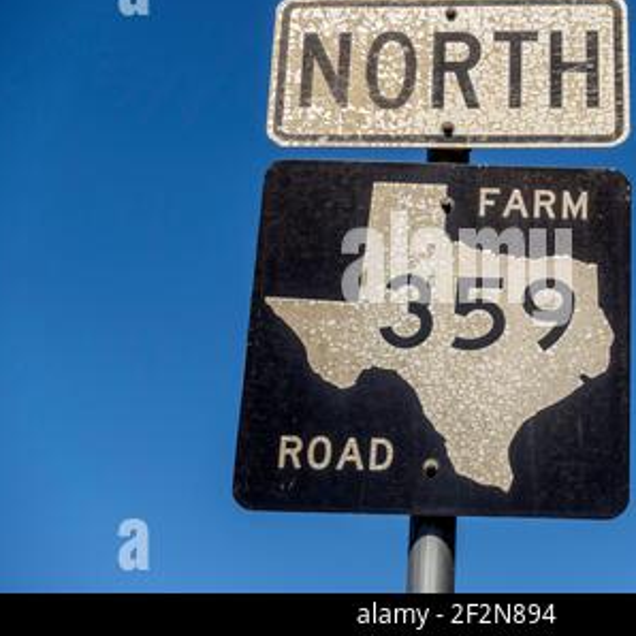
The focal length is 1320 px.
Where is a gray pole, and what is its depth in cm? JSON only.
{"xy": [434, 528], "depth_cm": 217.4}
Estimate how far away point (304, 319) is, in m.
2.255
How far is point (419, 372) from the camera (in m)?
2.221
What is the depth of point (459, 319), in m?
2.253
